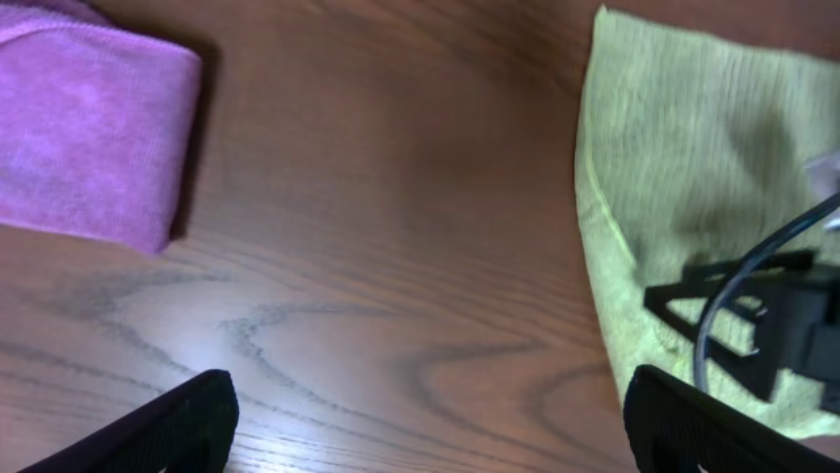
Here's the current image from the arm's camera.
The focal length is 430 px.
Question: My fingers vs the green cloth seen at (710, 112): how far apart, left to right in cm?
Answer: 22.2cm right

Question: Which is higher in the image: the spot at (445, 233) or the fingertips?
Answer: the spot at (445, 233)

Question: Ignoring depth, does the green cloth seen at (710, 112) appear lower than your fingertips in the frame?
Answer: no

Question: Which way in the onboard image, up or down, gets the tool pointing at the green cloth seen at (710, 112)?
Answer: up

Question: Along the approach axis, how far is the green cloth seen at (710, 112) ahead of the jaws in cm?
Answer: 26.6cm

